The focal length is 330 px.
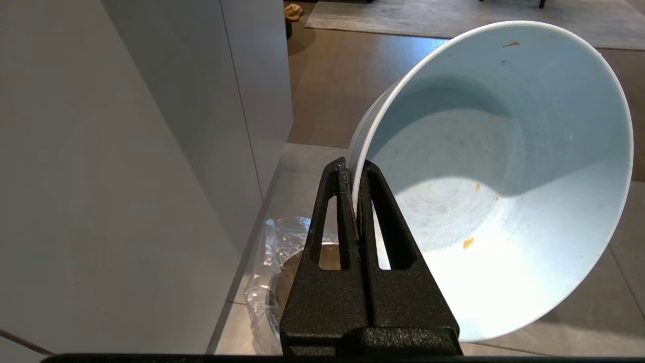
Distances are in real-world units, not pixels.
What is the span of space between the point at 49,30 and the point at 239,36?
1.213 ft

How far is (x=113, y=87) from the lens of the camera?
0.315 m

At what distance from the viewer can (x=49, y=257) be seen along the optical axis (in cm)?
27.3

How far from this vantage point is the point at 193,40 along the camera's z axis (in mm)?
438

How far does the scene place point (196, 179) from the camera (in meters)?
0.499

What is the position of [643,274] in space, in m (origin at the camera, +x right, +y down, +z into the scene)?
(0.830, 0.222, 0.835)

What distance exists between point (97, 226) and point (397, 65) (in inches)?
58.09

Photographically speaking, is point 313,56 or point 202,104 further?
point 313,56

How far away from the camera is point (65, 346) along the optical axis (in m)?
0.301

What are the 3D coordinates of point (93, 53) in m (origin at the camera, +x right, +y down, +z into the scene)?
(-0.201, -0.119, 0.287)

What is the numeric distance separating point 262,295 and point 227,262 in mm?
205

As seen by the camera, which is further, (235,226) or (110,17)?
(235,226)

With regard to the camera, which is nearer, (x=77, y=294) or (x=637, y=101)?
(x=77, y=294)

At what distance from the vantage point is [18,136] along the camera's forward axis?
0.775 ft

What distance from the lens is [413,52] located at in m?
1.614

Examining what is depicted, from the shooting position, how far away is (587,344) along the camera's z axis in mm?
722

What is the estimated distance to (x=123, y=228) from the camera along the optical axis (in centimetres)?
35.6

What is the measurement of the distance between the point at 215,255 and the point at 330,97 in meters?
0.919

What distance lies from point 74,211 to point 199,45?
27.7cm

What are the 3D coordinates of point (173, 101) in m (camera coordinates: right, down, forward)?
(-0.187, -0.109, 0.413)

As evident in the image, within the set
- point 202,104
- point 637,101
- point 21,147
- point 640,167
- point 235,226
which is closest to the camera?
point 21,147

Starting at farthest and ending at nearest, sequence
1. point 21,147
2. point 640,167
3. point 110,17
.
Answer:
1. point 640,167
2. point 110,17
3. point 21,147

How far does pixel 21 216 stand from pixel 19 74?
103 mm
